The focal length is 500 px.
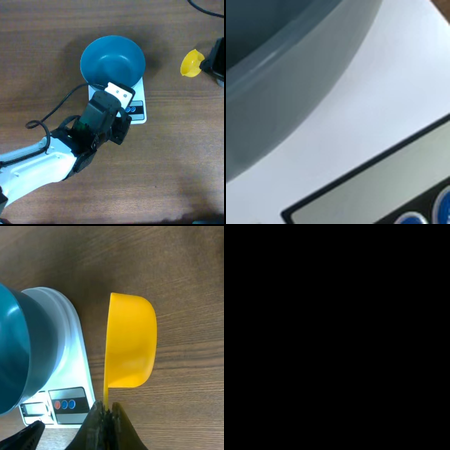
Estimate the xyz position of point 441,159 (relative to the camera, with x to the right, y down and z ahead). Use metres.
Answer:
(0.030, 0.014, 0.140)

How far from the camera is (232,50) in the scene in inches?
5.55

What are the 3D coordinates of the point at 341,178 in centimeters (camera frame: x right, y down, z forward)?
(0.1, 1.9, 13.9)

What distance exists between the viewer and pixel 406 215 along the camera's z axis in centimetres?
13.4

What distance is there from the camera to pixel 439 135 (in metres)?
0.143

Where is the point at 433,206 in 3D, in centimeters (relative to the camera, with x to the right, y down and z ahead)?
(2.7, 2.6, 13.5)

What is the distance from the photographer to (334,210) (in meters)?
0.135

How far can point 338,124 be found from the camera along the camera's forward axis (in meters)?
0.145

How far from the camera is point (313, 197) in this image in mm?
137

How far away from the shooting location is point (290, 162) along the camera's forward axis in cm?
14.1

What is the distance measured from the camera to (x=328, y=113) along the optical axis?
0.146 meters

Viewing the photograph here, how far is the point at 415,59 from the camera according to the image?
0.153m
